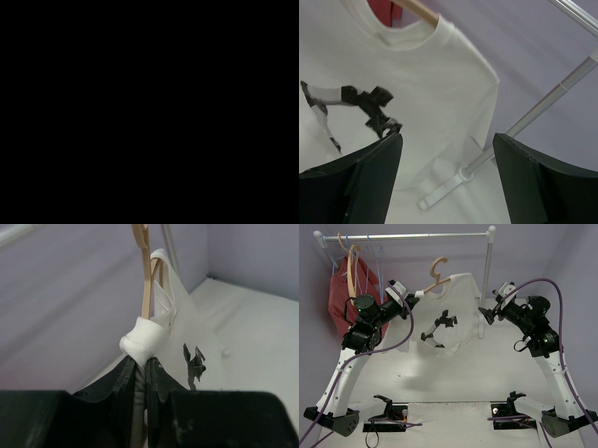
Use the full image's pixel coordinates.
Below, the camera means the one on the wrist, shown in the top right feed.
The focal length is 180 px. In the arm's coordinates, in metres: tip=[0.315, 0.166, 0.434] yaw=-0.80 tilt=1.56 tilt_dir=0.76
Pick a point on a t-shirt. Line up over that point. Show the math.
T-shirt: at (416, 75)
Where the gripper would land: (374, 221)
Offset right in the picture ≈ -0.019 m, after correcting for the viewing angle (in raw pixels, the point is right of the landing spot)
Offset up in the picture ≈ 0.164 m
Picture right, in the arm's axes = (cos(yaw), sin(yaw)) = (cos(-0.80), sin(-0.80)) = (0.697, -0.717)
Picture up, in the arm's axes = (-sin(yaw), cos(yaw)) = (0.717, 0.697)
Move = offset right · picture right + offset up · picture up = -0.019 · (0.697, -0.717) + 0.164 · (0.717, 0.697) = (0.104, 0.128) m
New position = tip + move = (0.315, 0.166) + (0.104, 0.128) = (0.419, 0.294) m
Distance to move = √(0.104² + 0.128²) = 0.165 m
Already lined up (within 0.02 m)? 0.165 ≥ 0.02, so no
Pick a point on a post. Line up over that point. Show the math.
Post: at (546, 103)
Where the gripper would land: (374, 221)
Offset right in the picture ≈ 0.234 m
Offset up in the picture ≈ 0.163 m
Picture right, in the arm's axes = (cos(yaw), sin(yaw)) = (cos(-0.80), sin(-0.80)) = (0.697, -0.717)
Picture up, in the arm's axes = (-sin(yaw), cos(yaw)) = (0.717, 0.697)
Move = offset right · picture right + offset up · picture up = 0.234 · (0.697, -0.717) + 0.163 · (0.717, 0.697) = (0.280, -0.054) m
New position = tip + move = (0.315, 0.166) + (0.280, -0.054) = (0.595, 0.112) m
Distance to move = √(0.280² + (-0.054)²) = 0.285 m
Already lined up (within 0.02 m)? 0.285 ≥ 0.02, so no
